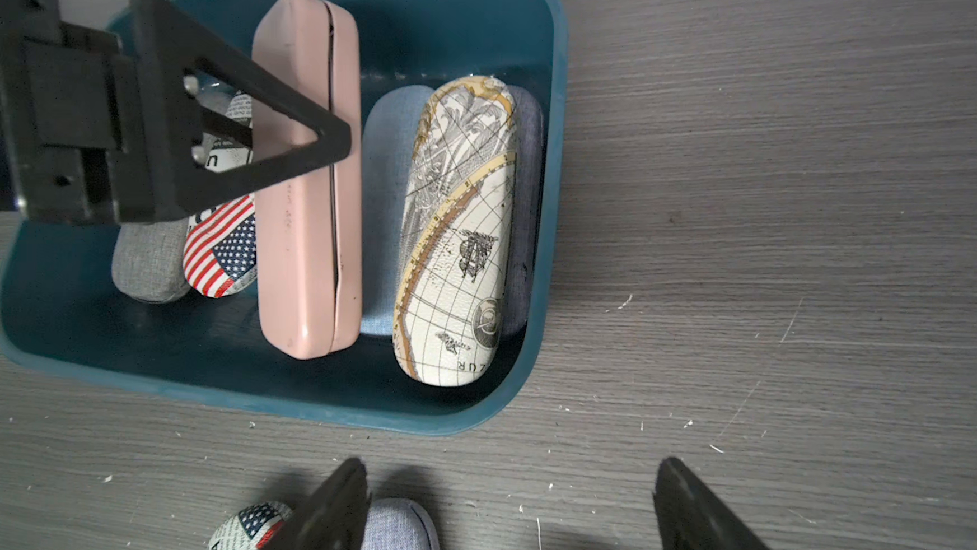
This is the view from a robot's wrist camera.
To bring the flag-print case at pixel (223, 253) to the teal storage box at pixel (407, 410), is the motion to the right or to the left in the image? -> right
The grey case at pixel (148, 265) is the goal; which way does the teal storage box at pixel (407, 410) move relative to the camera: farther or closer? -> farther
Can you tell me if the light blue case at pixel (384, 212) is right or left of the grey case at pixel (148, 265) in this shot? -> right
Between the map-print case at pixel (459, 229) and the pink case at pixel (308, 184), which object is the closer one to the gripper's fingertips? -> the map-print case
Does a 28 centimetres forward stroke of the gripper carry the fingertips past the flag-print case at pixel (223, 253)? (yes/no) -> yes
